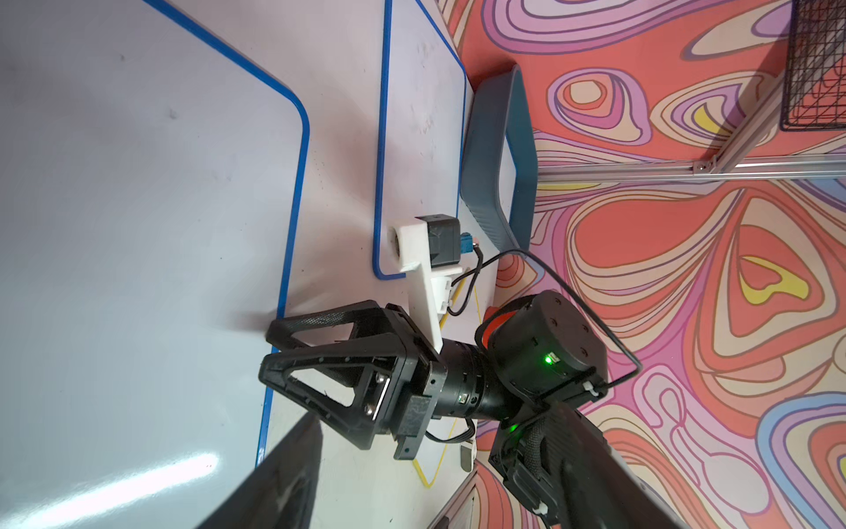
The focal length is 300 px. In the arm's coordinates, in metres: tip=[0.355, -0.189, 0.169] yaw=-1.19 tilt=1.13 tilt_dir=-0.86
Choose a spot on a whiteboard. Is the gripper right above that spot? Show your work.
Whiteboard: pixel (154, 138)
Going straight down, the gripper lands at: (179, 336)
Error right in the image ≈ 0.000 m
Error up in the image ≈ 0.098 m
Image right, in the arm's axes = (cos(yaw), sin(yaw)) = (cos(-1.19), sin(-1.19)) = (0.372, -0.928)
Image up, in the arm's axes = (-sin(yaw), cos(yaw)) = (0.928, 0.372)
Move = error right × image right + error up × image up = 0.000 × (0.372, -0.928) + 0.098 × (0.928, 0.372) = (0.091, 0.036) m
Target = tip + move = (0.355, -0.189) + (0.091, 0.036) = (0.446, -0.153) m
Length of the move = √(0.091² + 0.036²) = 0.098 m
Lined up (within 0.02 m)? 0.098 ≥ 0.02, so no
